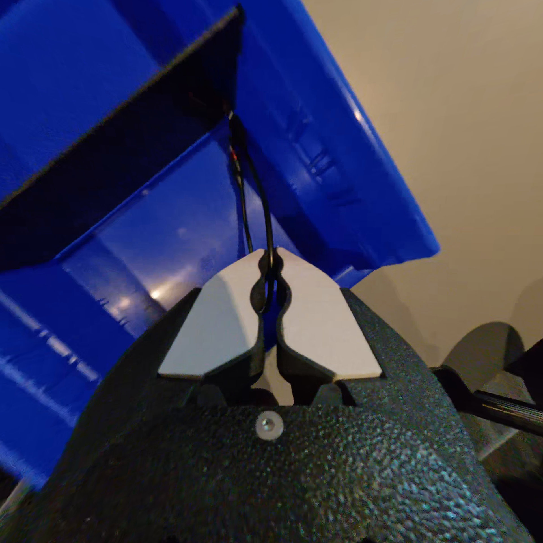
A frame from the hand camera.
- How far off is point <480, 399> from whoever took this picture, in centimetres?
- Maybe 26.6 centimetres.
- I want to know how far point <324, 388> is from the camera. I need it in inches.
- Its depth is about 2.4 inches.
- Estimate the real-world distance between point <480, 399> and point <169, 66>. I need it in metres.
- 0.406 metres
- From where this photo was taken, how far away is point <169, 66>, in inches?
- 3.6 inches from the camera.
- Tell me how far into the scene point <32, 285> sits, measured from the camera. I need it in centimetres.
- Close to 15.3 centimetres.
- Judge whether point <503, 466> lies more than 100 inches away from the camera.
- no
